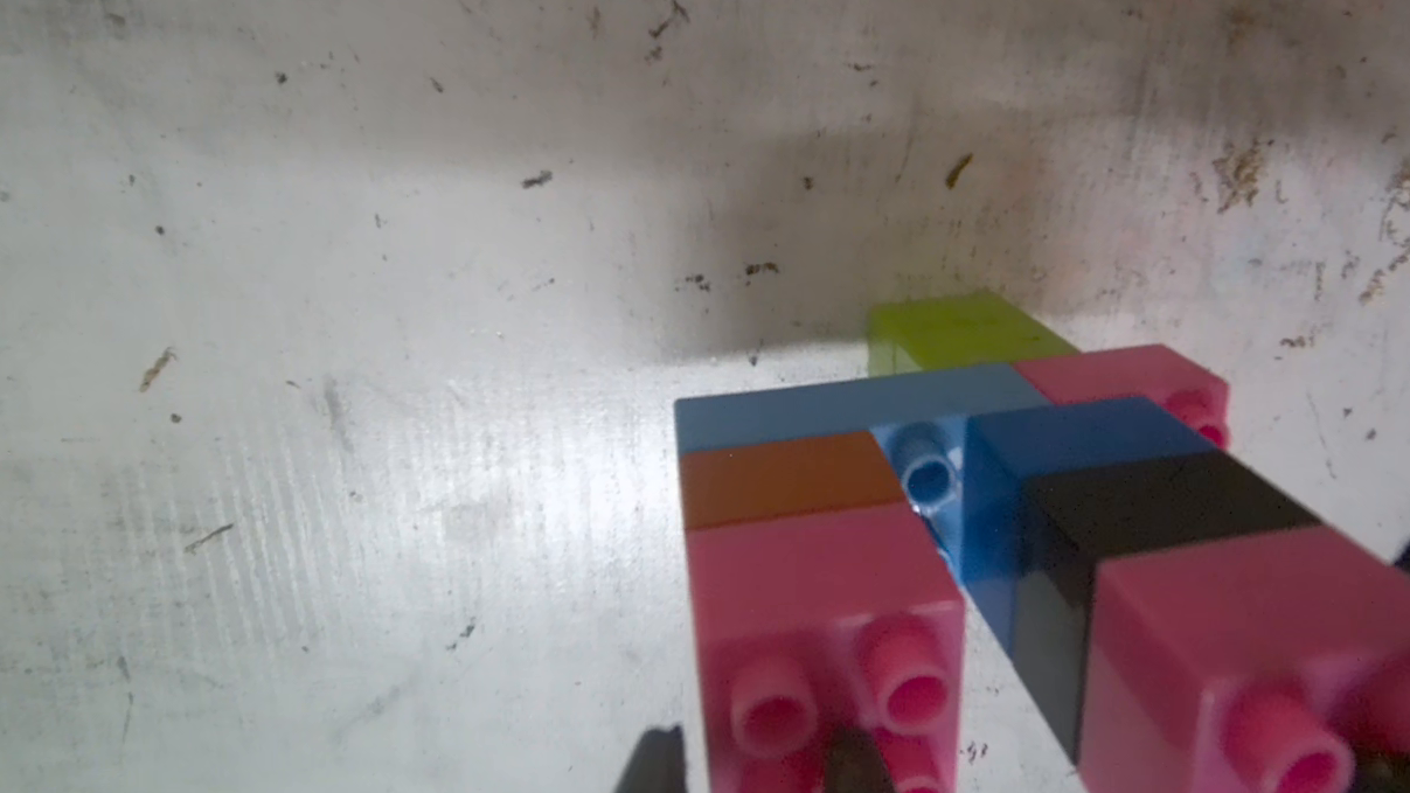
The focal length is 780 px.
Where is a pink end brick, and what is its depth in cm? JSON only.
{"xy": [825, 599], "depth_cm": 9.1}
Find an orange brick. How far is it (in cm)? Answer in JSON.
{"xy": [817, 472], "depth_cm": 11.5}
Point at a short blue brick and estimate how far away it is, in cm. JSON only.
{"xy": [1028, 443], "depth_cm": 11.7}
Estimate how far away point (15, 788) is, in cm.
18.3
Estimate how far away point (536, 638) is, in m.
0.194
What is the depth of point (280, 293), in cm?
15.9
